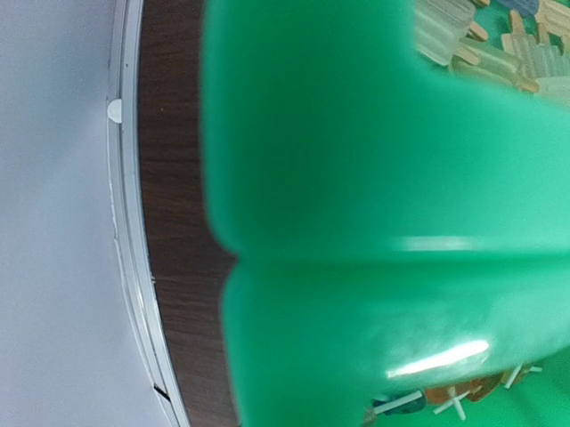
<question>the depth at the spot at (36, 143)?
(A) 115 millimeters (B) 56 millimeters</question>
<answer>(A) 115 millimeters</answer>
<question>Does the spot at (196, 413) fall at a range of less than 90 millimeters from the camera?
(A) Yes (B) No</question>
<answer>(B) No</answer>
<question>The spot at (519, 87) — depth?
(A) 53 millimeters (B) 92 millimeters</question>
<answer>(B) 92 millimeters</answer>
